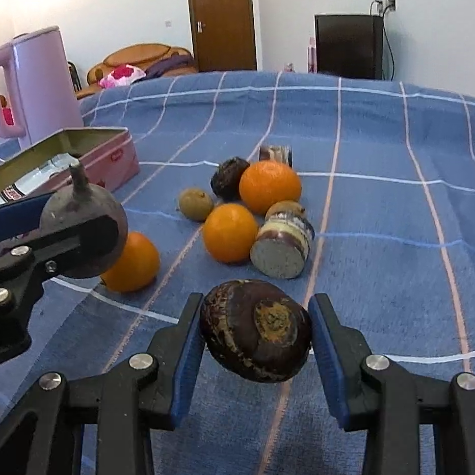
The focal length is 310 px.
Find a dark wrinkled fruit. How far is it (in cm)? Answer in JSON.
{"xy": [256, 331], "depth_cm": 9.7}
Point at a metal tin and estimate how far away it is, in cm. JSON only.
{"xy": [282, 247], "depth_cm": 17.3}
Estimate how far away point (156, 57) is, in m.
3.36
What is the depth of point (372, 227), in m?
0.22
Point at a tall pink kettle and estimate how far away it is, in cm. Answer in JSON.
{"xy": [44, 103], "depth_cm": 42.2}
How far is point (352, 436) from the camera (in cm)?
10.3
